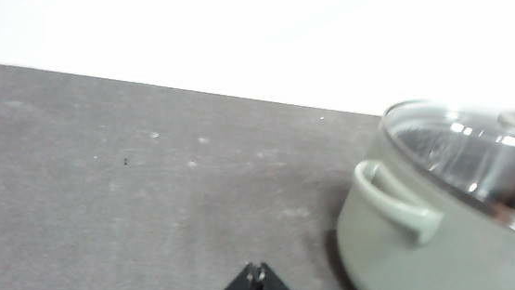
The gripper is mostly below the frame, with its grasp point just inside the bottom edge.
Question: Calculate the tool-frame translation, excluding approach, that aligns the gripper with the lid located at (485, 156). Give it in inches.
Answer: Right 9.3 in, down 1.8 in.

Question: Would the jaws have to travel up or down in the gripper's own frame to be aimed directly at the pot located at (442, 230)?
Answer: Down.

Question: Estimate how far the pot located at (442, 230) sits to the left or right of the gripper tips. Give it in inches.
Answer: Right 4.8 in.

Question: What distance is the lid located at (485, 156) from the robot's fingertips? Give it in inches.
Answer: Approx. 15.3 in.

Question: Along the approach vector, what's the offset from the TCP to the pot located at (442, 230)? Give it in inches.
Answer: Approx. 5.3 in.

